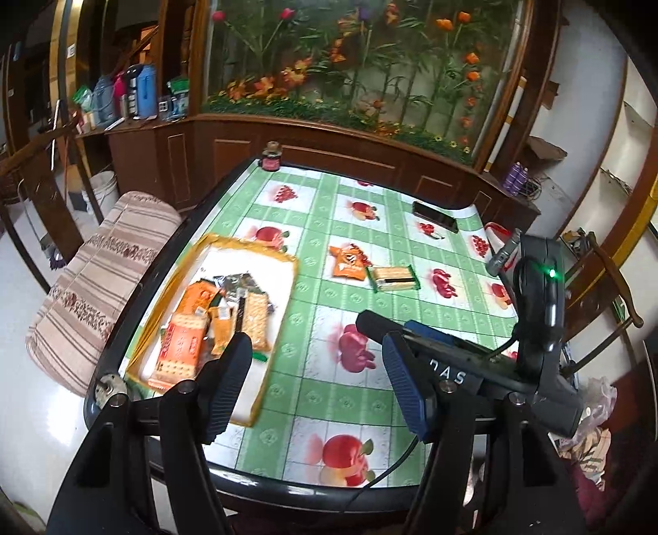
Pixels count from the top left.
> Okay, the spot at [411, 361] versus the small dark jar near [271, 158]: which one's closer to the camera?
The nearer one is the spot at [411, 361].
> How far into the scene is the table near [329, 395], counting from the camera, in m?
Somewhere near 0.324 metres.
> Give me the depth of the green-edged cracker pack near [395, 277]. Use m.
Close to 0.474 metres.
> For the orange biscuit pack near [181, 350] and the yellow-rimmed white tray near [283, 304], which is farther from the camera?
The yellow-rimmed white tray is farther.
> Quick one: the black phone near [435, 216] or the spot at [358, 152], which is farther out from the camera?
That would be the spot at [358, 152].
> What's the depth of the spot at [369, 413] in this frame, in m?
Its depth is about 0.312 metres.
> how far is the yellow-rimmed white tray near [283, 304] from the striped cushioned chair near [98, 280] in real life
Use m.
Roughly 0.620 metres in a straight line.
